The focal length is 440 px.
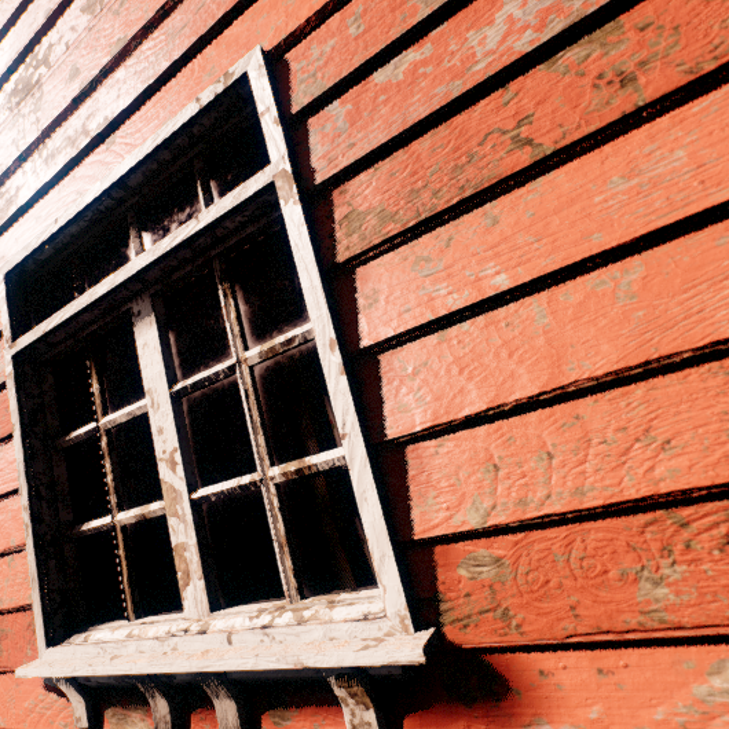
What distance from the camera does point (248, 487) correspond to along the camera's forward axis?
47.3 inches

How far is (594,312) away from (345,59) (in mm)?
838

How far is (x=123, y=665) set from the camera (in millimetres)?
1156

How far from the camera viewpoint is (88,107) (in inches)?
63.0

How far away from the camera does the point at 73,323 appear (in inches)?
60.4

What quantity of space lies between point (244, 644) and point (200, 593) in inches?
10.0

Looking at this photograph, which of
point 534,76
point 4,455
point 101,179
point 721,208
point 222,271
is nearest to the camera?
point 721,208

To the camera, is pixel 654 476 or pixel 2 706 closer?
pixel 654 476

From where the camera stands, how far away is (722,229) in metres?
0.74

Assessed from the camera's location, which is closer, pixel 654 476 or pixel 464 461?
pixel 654 476

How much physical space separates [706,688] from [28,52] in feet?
9.40

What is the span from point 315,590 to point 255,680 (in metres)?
3.81

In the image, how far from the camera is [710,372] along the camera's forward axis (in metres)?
0.73

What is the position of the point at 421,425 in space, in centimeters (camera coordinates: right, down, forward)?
(12, 13, 93)

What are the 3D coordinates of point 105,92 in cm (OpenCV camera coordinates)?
(-91, -95, 156)

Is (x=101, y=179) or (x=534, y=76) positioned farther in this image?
(x=101, y=179)

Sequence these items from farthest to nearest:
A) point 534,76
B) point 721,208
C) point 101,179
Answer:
point 101,179
point 534,76
point 721,208

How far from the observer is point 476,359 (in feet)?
2.94

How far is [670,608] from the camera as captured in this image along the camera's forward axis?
71cm

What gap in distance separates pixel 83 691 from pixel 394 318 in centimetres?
151

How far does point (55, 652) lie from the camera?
4.56ft

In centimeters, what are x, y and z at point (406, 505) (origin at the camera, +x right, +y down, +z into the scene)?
(9, 30, 93)

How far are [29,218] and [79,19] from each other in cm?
76
